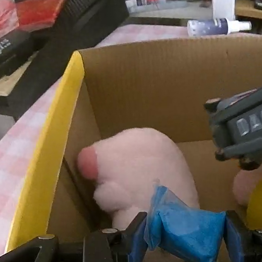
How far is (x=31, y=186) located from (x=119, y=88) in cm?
14.1

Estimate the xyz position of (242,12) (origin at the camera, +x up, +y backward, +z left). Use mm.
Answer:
(231, -489, -201)

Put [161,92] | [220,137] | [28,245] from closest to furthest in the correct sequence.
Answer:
[28,245] → [220,137] → [161,92]

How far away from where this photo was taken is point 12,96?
426 mm

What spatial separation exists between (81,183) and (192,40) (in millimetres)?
139

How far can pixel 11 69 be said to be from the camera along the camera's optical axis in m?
0.467

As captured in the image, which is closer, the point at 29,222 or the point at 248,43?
the point at 29,222

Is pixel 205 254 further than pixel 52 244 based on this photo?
Yes

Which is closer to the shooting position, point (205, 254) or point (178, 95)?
point (205, 254)

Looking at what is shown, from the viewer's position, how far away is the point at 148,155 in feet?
0.632

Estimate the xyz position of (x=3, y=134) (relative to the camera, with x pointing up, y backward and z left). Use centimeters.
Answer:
(-0.8, -117.3, 56.0)

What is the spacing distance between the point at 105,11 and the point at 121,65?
0.370m

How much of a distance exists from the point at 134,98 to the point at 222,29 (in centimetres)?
30.1

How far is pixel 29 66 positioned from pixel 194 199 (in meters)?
0.374

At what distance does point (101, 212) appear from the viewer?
0.225 m

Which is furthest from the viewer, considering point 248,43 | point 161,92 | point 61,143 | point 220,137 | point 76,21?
point 76,21

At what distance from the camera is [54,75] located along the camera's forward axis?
45.7 cm

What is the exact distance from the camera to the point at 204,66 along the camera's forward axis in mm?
234

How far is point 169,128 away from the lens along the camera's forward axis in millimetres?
278

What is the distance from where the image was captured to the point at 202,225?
12.2cm

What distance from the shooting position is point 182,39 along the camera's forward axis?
0.223m

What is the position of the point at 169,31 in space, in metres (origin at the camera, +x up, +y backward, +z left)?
(0.191, -0.525, -0.067)
